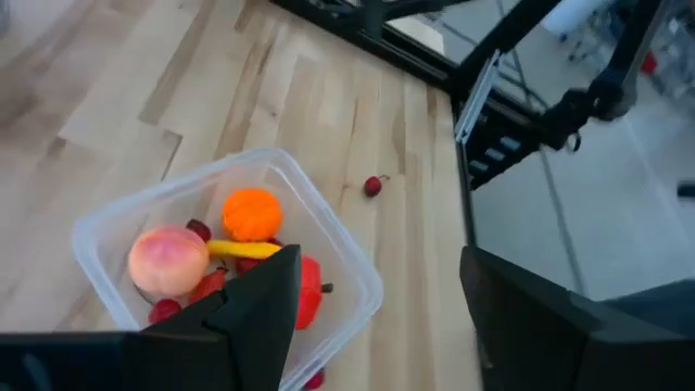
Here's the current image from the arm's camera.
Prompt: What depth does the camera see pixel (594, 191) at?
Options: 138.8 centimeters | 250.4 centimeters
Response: 250.4 centimeters

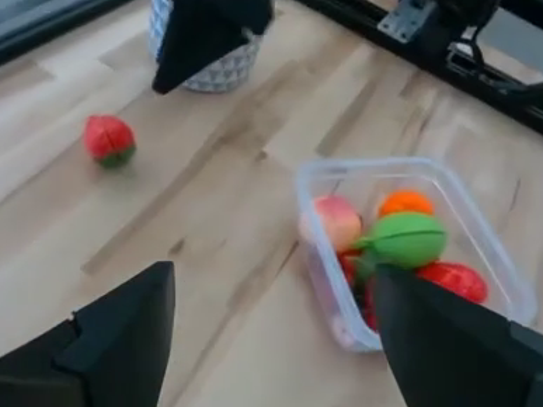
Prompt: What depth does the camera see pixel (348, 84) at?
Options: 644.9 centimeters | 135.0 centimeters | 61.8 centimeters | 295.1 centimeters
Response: 61.8 centimeters

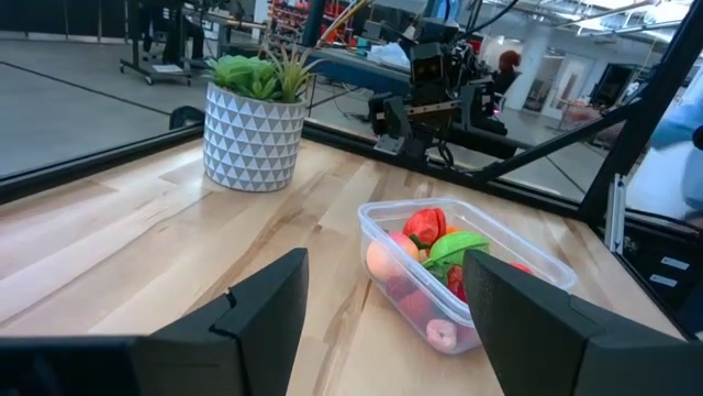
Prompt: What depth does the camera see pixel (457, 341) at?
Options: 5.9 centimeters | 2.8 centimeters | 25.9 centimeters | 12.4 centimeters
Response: 25.9 centimeters

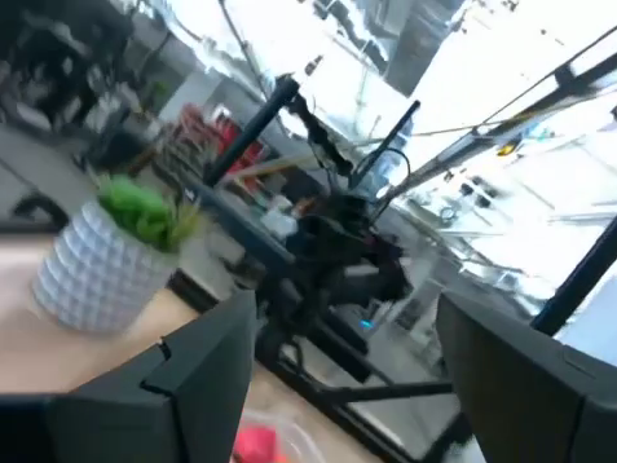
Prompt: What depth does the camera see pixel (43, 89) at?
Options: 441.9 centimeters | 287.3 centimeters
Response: 441.9 centimeters

